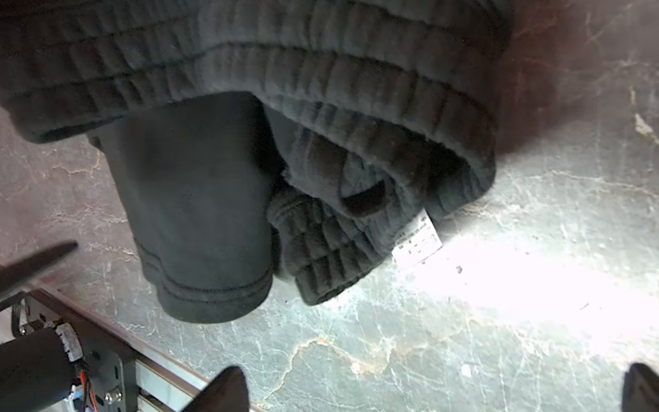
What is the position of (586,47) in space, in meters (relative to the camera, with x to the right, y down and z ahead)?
(0.091, -0.053, 0.136)

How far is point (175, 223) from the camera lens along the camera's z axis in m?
0.245

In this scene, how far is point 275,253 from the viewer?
10.43 inches

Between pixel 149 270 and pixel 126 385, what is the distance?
0.610 feet

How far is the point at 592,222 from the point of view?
0.148 m

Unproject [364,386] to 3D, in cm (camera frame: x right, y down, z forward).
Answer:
(2.2, 8.8, 24.8)

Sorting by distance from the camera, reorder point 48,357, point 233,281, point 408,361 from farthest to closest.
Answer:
point 48,357
point 233,281
point 408,361

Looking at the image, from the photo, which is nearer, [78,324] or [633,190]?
[633,190]

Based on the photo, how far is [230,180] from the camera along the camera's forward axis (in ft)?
0.729

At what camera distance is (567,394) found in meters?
0.169

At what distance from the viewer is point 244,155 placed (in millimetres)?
217

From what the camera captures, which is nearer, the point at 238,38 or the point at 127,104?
the point at 238,38

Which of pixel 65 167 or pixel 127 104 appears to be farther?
pixel 65 167

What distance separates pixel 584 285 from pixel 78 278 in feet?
1.495

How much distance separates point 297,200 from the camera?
0.220 metres

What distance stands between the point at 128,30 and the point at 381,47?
0.355ft

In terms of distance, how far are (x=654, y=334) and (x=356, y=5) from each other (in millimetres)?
147

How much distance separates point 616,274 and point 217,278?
0.611 feet

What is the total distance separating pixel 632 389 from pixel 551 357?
9.4 centimetres

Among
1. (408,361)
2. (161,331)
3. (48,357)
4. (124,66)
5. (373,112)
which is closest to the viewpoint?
(373,112)

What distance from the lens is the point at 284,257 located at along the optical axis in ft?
0.704

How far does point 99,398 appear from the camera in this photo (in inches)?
17.99

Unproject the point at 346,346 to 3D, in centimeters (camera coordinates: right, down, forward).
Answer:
(1.2, 6.9, 25.1)
